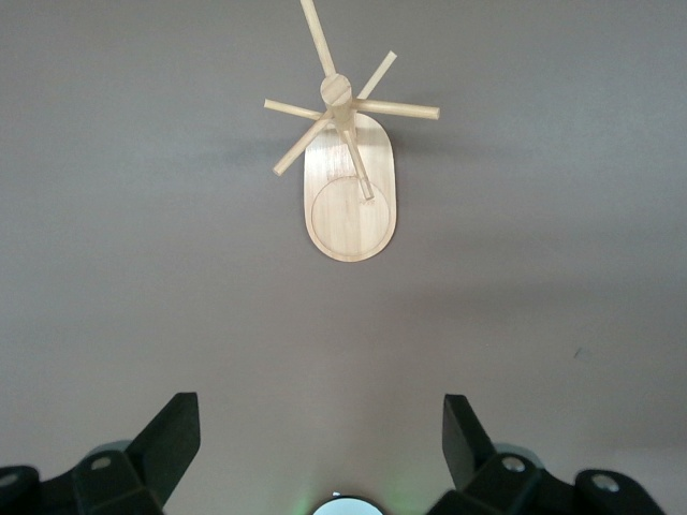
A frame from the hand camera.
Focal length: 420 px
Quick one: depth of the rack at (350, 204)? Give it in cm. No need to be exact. Roughly 62 centimeters
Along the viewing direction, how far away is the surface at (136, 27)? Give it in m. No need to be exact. Roughly 0.60 meters
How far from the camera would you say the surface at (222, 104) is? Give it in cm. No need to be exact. Roughly 61 centimeters
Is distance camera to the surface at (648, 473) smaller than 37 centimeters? Nope
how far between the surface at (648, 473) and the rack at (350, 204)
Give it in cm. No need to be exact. Roughly 67 centimeters
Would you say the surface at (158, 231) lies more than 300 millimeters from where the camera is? Yep
